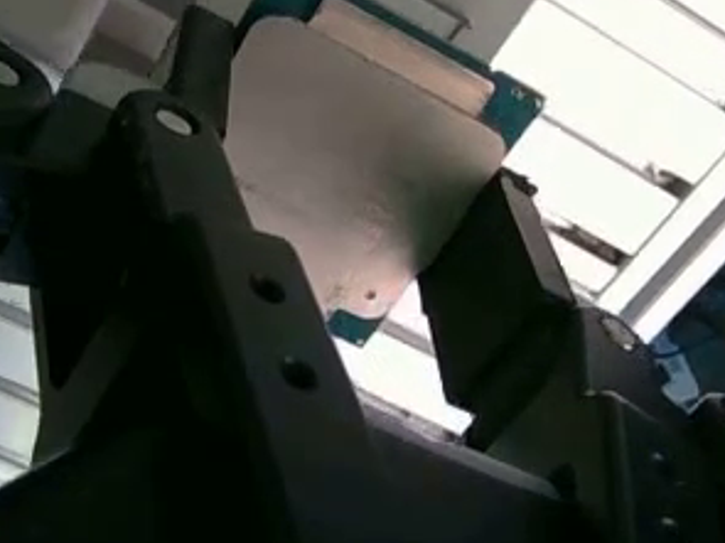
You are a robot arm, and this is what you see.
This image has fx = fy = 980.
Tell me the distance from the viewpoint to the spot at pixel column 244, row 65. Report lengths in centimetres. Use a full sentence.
The spot at pixel column 244, row 65 has a depth from the camera of 13.1 cm.

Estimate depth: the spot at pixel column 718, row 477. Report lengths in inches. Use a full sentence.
From where the picture was taken, the spot at pixel column 718, row 477 is about 4.3 in away.

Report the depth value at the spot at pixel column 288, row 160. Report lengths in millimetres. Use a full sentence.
The spot at pixel column 288, row 160 has a depth from the camera of 139 mm.

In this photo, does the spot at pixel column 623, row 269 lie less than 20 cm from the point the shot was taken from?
no

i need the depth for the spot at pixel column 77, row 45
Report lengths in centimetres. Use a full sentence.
The z-distance from the camera to the spot at pixel column 77, row 45 is 21.6 cm.

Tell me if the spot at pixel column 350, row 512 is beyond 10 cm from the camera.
no

